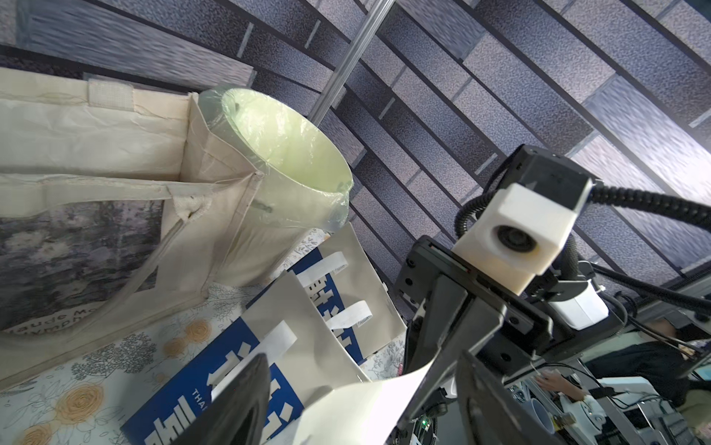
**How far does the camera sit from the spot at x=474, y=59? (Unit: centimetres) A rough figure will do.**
I'd say 67cm.

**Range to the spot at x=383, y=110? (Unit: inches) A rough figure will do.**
The camera is 31in from the spot at x=383, y=110.

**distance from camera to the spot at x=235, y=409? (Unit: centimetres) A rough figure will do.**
Roughly 7cm.

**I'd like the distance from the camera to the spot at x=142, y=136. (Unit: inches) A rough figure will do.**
Maybe 13in.

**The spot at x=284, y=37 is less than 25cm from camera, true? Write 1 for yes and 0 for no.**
0

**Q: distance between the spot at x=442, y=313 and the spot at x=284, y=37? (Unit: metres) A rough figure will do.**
About 0.69m.

